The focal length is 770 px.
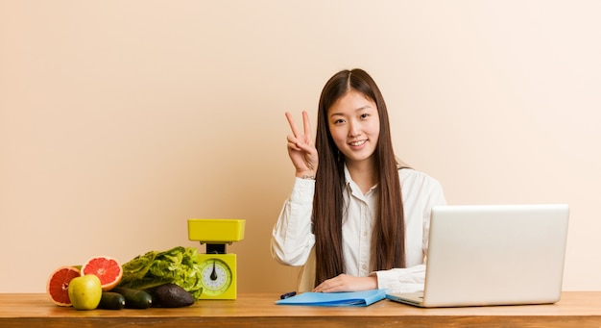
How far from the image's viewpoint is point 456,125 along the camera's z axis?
3.59 meters

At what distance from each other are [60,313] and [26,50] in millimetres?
1886

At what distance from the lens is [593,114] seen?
361 cm

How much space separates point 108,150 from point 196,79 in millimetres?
526

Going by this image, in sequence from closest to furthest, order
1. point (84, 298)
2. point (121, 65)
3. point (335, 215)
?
point (84, 298)
point (335, 215)
point (121, 65)

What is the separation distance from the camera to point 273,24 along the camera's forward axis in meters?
3.56

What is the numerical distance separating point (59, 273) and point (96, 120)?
1.46 metres

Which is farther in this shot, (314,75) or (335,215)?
(314,75)

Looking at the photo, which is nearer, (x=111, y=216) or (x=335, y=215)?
(x=335, y=215)

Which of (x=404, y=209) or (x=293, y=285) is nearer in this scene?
(x=404, y=209)

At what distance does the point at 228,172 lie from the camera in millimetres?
3588

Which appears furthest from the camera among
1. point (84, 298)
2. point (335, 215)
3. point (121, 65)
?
point (121, 65)

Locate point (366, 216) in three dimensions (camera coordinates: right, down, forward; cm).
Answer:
(26, 21, 306)

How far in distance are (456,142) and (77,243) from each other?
6.00ft

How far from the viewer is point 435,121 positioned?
3.58 metres

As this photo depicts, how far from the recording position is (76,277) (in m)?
2.22

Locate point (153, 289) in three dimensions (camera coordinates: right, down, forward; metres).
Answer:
(-0.42, 0.36, 2.20)

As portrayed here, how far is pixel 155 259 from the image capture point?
2.22m

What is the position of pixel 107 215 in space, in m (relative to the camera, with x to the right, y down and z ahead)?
(-0.90, 0.24, 3.57)

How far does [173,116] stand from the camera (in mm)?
3572

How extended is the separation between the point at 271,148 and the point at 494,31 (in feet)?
3.88

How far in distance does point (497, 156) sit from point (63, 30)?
210 centimetres

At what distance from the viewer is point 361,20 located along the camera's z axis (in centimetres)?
358
